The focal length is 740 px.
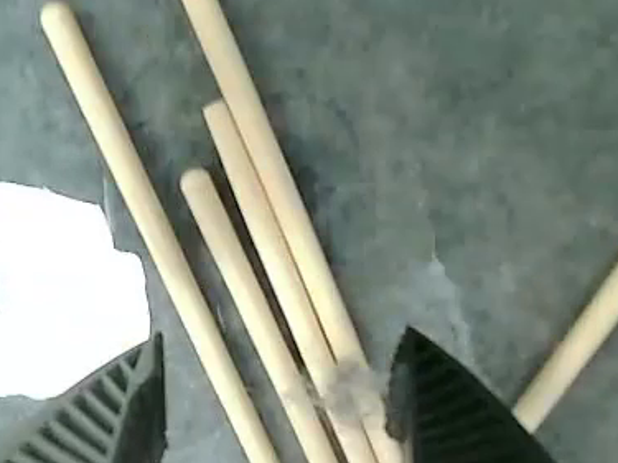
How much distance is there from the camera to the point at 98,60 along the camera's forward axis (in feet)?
0.43

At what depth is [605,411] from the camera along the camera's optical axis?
0.17 metres

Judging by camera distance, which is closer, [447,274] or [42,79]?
[42,79]

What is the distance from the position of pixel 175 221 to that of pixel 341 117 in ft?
0.12

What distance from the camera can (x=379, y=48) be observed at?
13.6cm

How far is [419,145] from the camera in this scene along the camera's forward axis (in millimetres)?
142

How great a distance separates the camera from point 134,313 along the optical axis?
147mm

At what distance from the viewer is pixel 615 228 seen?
0.497 feet

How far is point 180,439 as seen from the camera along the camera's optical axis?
0.519 feet

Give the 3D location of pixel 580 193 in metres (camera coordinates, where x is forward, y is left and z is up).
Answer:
(0.149, -0.051, 0.007)

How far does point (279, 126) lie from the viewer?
0.14 meters

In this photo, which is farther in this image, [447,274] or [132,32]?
[447,274]

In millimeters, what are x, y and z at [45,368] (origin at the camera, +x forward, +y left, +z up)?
(149, 55, -28)

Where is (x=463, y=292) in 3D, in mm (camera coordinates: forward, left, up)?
(153, -31, -12)

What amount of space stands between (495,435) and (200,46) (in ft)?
0.26

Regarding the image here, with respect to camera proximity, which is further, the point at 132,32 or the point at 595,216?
the point at 595,216

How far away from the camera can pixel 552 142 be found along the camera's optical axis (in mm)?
145

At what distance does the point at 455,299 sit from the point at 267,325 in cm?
3.8

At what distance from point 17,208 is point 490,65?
0.301 feet

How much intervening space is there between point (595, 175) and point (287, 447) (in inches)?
3.25

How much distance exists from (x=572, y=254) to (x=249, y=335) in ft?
0.21
